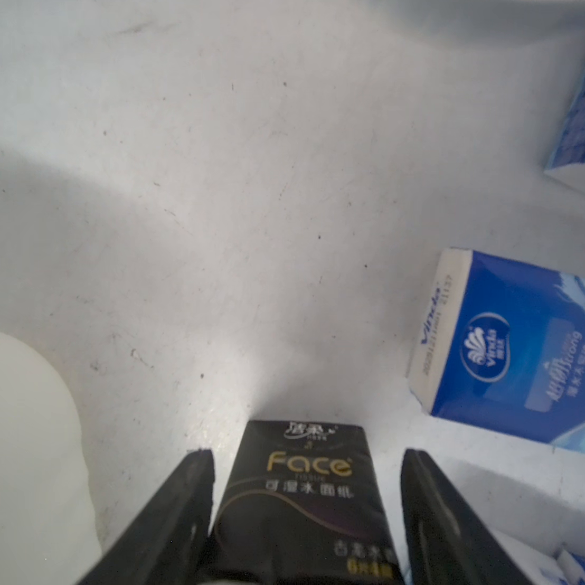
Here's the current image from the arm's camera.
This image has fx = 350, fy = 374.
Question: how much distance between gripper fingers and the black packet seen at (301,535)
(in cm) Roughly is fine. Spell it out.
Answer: two centimetres

